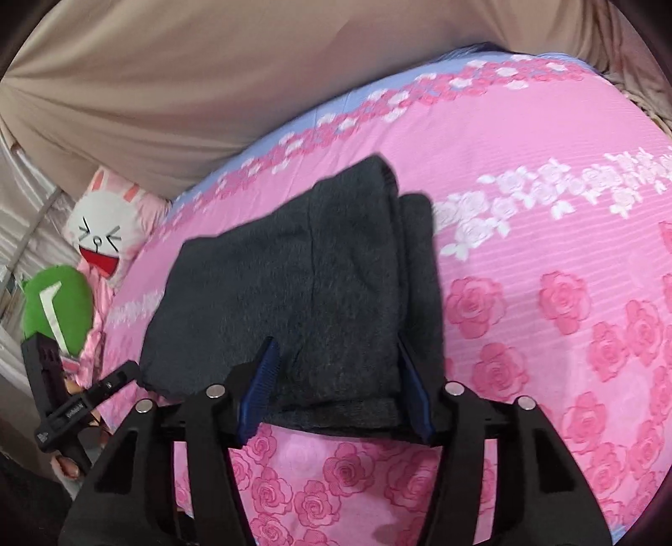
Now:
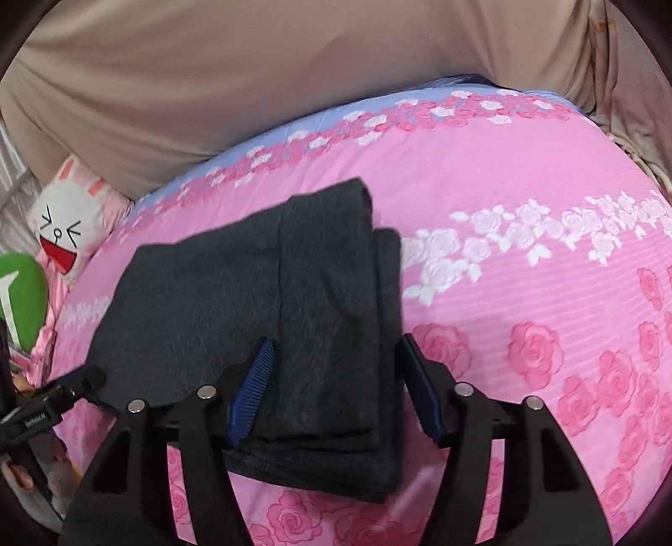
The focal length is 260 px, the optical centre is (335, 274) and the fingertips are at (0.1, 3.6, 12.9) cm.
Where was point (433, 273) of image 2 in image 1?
[466, 231]
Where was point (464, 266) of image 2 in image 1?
[494, 224]
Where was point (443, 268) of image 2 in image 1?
[475, 226]
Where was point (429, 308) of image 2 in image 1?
[465, 263]
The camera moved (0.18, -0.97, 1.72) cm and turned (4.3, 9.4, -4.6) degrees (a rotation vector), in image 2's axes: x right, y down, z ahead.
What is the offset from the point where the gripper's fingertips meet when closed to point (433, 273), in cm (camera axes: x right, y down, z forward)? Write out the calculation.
In image 1: (466, 231)
Lens distortion: too large to triangulate
Depth by eye ≈ 15.7 cm
Right of the camera ≈ 6.2 cm
Down from the camera ≈ -0.1 cm
Offset = (right, down, depth) - fingertips = (6.2, -0.1, 15.7) - (0.1, 3.6, 12.9) = (6.1, -3.7, 2.8) cm
Would the fingertips close on that exact spot? no
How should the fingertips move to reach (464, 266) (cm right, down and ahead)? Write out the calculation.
In image 1: (494, 224)
Lens distortion: too large to triangulate
Depth by eye ≈ 15.1 cm
Right of the camera ≈ 8.2 cm
Down from the camera ≈ -0.5 cm
Offset = (right, down, depth) - fingertips = (8.2, -0.5, 15.1) - (0.1, 3.6, 12.9) = (8.1, -4.1, 2.2) cm
Would the fingertips close on that exact spot? no
